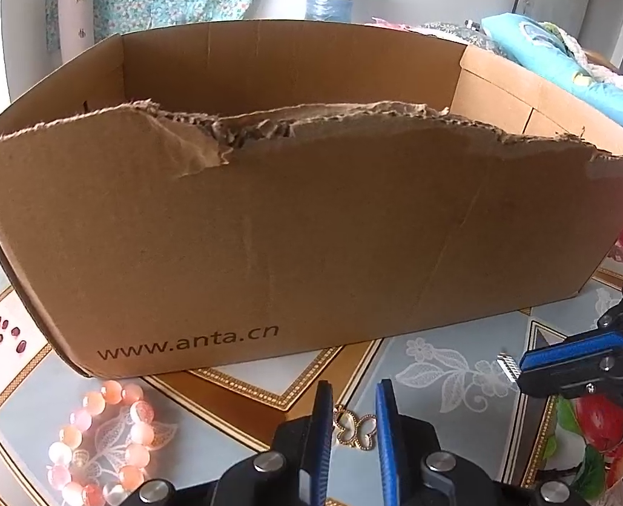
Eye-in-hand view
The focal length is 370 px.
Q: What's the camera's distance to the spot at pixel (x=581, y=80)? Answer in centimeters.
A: It's about 56.2 centimeters away.
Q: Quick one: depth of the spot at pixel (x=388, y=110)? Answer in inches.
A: The camera is 3.6 inches from the spot at pixel (x=388, y=110).
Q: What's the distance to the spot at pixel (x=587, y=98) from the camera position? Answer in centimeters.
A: 55.8 centimeters from the camera.
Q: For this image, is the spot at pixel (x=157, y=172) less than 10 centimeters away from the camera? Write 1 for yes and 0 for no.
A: 1
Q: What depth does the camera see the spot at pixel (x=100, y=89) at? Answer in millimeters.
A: It's roughly 186 millimeters from the lens.
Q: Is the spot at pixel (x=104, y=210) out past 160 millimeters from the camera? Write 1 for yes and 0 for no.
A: 0
